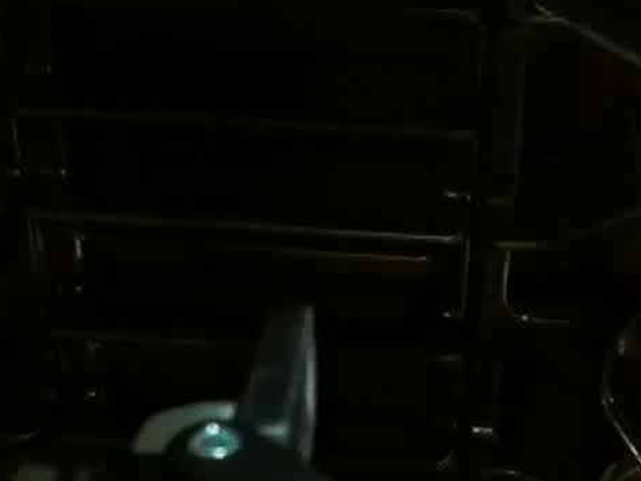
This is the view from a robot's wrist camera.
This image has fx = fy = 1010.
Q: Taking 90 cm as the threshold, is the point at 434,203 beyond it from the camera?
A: no
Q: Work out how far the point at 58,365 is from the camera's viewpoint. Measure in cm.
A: 54.4 cm
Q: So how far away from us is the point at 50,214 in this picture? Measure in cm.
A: 50.1 cm
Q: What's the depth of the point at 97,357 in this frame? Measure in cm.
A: 54.0 cm
